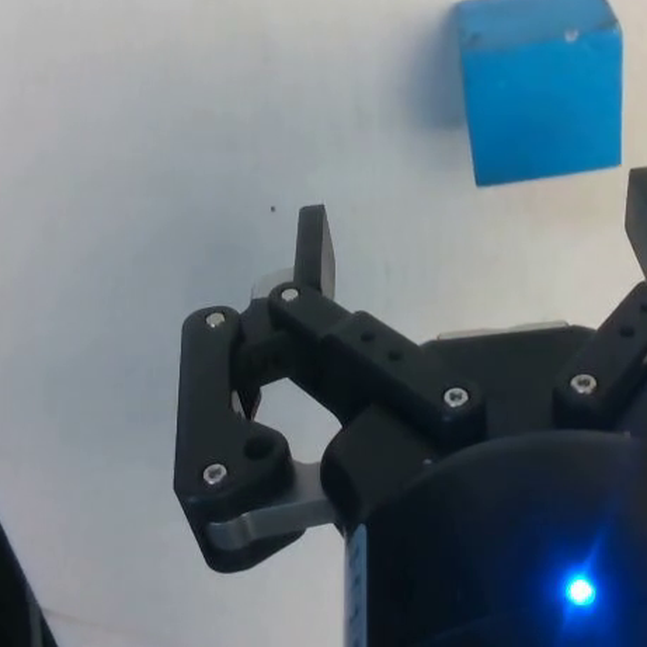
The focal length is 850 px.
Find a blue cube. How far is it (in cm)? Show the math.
Pixel: (541, 98)
Opposite edges: (464, 93), (621, 71)
Size in the image = √((621 - 464)² + (93 - 71)²) = 159 px
True size ≈ 5.0 cm
Distance from the camera = focal length × true size / size in the image = 850 × 5.0 / 159 = 26.7 cm
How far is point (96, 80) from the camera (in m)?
0.332
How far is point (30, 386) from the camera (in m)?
0.439
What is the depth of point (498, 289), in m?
0.391
